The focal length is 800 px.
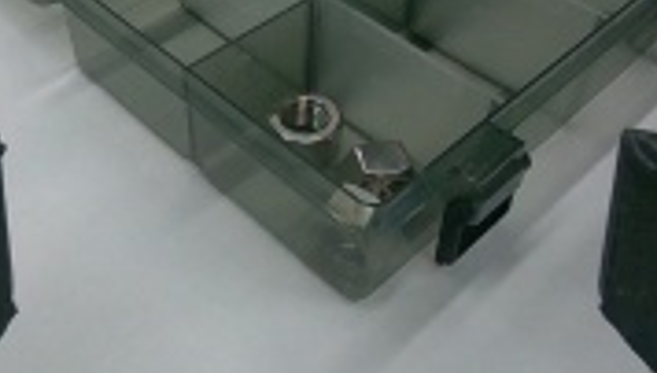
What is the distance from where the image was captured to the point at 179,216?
220mm

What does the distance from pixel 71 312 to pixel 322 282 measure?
64mm

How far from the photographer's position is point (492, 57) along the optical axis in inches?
10.09

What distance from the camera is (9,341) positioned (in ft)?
0.624

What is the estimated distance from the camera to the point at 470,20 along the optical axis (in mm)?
253

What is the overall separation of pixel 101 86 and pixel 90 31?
0.023 metres

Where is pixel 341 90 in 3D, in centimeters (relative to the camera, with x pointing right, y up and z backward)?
(0.3, 2.9, -23.7)

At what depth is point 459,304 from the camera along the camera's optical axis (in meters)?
0.209

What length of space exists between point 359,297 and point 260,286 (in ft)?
0.083

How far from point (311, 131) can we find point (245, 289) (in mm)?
53

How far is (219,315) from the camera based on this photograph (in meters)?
0.201

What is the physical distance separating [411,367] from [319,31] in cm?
9.5

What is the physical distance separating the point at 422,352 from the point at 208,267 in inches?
2.27

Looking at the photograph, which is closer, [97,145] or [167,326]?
[167,326]

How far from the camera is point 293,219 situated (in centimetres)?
20.6

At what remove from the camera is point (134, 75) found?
22.7 cm

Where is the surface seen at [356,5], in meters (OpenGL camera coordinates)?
(0.008, 0.055, -0.243)

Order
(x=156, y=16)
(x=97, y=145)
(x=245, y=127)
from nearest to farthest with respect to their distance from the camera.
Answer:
(x=245, y=127) → (x=97, y=145) → (x=156, y=16)

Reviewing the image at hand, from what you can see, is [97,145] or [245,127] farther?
[97,145]

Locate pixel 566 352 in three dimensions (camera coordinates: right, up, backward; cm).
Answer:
(5.6, -3.9, -20.2)

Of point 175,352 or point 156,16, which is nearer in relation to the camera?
point 175,352

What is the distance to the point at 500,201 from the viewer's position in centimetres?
20.6

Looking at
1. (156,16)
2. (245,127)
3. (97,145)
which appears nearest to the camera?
(245,127)
